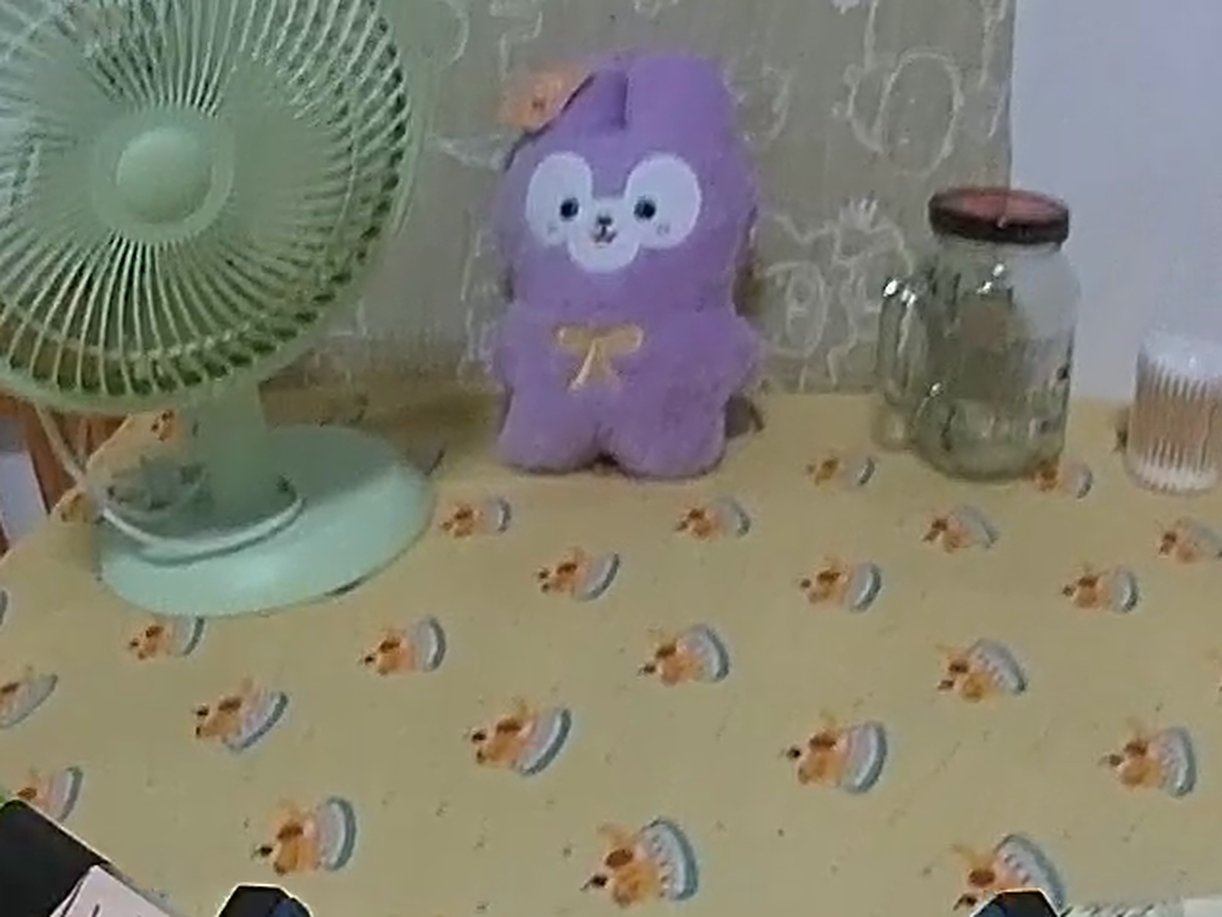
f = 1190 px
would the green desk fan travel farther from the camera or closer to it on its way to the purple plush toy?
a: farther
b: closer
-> a
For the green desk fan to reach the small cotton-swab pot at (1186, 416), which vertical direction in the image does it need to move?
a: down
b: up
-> a
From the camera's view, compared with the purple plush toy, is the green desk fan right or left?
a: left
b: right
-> a
